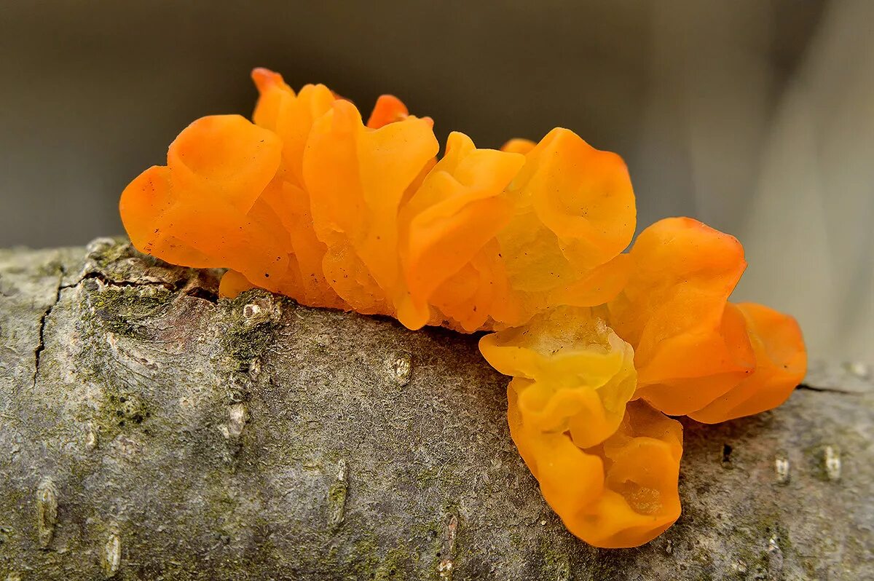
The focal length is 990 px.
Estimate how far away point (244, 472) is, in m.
0.060
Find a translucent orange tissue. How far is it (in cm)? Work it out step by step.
Location: (486, 279)
Opposite edges: (183, 132), (775, 405)
Apparent size = sqrt((775 - 183)^2 + (405 - 132)^2) = 652 px
Physical size ≈ 4.1 cm
Distance = focal length * physical size / apparent size = 990 * 4.1 / 652 = 6.2 cm
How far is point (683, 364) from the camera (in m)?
0.061
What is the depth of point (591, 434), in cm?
5.9
